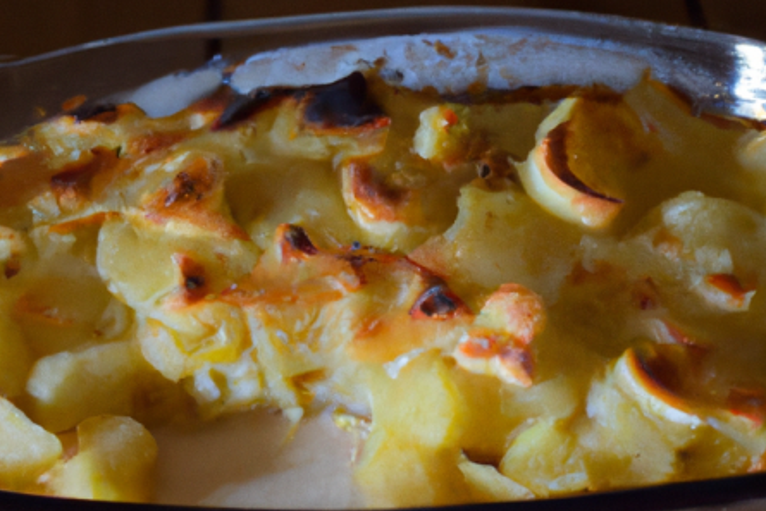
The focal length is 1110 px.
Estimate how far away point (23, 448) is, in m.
0.32
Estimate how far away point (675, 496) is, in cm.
27.7
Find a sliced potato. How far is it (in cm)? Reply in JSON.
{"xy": [109, 463], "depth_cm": 32.3}
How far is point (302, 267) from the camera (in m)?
0.33
